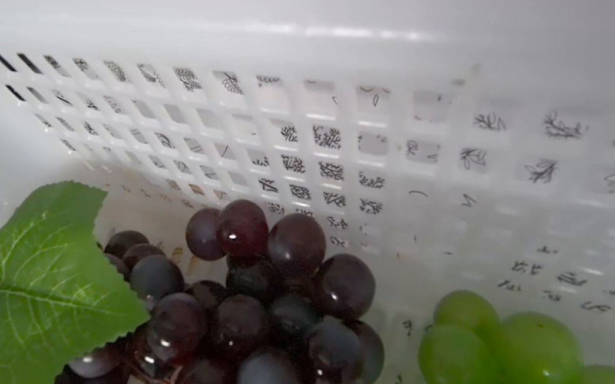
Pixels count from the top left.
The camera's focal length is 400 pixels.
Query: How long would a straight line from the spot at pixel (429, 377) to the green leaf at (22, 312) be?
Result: 12 cm
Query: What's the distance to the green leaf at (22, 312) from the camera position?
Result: 11 cm
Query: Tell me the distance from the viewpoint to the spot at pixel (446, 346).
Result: 12 cm
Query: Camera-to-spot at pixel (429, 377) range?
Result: 12 cm
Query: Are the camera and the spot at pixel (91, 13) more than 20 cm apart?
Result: no
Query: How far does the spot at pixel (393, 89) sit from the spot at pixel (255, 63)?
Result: 3 cm
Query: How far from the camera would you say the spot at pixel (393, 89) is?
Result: 7 cm
